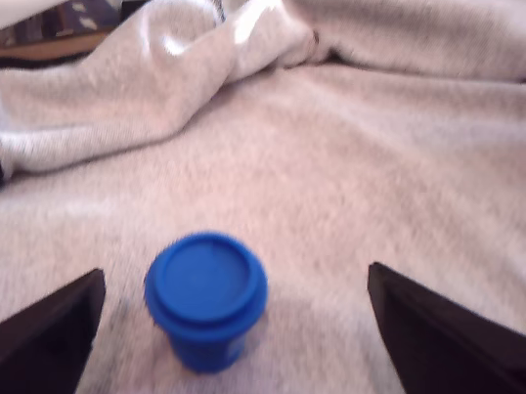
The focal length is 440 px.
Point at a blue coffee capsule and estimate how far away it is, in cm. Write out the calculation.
Position in the image: (205, 297)
Opposite edges: (162, 330), (262, 265)
Size in pixels = sqrt((262 - 162)^2 + (330 - 265)^2) = 119 px
True size: about 3.4 cm
Depth = focal length * true size / size in pixels = 440 * 3.4 / 119 = 12.6 cm
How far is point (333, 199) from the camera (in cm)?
21.4
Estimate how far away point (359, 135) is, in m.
0.25
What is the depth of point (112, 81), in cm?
26.7
